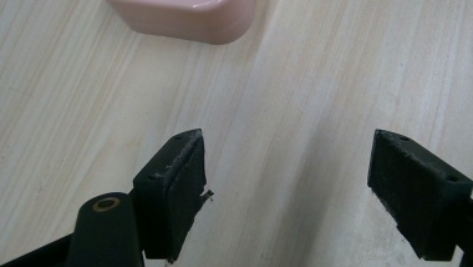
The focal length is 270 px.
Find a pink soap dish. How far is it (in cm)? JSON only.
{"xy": [204, 13], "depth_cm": 13.5}
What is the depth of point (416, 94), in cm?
14.6
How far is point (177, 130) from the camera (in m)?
0.157
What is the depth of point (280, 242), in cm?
14.2
